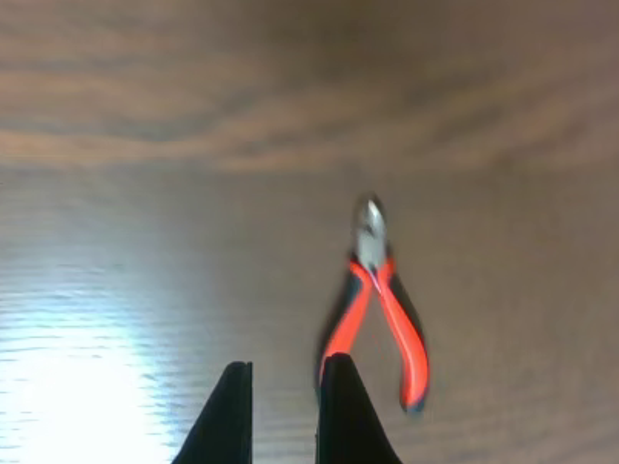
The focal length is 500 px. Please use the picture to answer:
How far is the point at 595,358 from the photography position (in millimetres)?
288

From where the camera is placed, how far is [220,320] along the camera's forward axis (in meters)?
0.247

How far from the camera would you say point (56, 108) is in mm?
218

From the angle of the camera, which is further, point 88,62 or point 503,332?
point 503,332

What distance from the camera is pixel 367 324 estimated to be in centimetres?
26.2

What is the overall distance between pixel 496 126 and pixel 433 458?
17.7 centimetres

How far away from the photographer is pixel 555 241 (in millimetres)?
274

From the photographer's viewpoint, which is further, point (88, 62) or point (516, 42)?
point (516, 42)

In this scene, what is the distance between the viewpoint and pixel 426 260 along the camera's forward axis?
0.263 meters

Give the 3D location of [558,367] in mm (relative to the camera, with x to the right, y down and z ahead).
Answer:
(131, 72, 285)

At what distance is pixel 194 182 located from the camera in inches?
9.27

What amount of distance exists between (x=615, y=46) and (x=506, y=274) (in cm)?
12.5

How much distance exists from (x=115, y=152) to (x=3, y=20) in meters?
0.078

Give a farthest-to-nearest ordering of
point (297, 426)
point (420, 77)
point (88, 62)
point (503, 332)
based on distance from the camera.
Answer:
point (503, 332) → point (420, 77) → point (88, 62) → point (297, 426)

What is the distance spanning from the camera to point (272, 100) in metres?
0.237

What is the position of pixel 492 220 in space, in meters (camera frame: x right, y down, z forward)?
(0.092, -0.006, 0.266)

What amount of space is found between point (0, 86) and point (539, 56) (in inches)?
10.25

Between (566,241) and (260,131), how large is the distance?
0.553ft

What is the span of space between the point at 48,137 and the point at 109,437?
153 millimetres

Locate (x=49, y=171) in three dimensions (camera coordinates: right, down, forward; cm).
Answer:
(-12.3, -2.9, 22.2)

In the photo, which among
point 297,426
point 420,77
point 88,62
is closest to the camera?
point 297,426

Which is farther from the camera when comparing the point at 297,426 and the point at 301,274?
the point at 301,274

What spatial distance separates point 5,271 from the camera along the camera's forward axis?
22.4 cm
